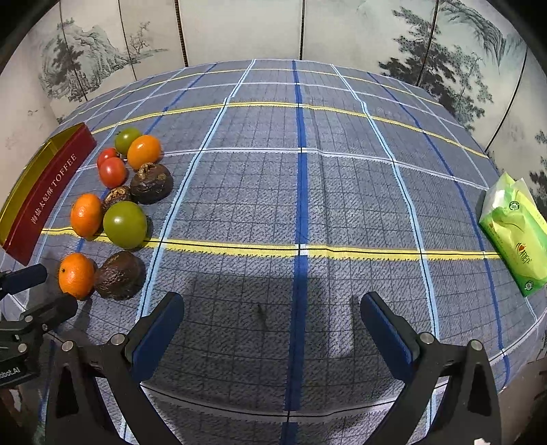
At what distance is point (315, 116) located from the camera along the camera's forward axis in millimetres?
237

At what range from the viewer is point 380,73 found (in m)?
0.57

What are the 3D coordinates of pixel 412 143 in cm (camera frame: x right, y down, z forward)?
(19.0, -12.0, 21.9)

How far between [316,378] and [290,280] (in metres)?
0.07

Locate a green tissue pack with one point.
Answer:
(516, 233)

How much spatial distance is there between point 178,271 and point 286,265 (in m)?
0.07

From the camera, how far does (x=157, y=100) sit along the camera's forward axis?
11.84 inches

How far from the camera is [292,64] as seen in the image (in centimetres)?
39.5

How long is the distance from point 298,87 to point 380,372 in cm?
39.3

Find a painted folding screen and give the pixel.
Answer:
(239, 30)

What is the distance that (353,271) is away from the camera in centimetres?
13.3

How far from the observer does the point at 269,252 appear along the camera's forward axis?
5.58 inches

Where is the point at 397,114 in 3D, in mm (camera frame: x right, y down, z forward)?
(212, -199, 266)

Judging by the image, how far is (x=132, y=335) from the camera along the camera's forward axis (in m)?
0.06

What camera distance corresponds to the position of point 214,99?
272mm

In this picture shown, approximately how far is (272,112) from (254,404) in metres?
0.29

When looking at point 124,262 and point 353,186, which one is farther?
point 353,186

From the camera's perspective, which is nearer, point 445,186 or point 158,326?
point 158,326

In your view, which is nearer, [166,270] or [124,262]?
[124,262]
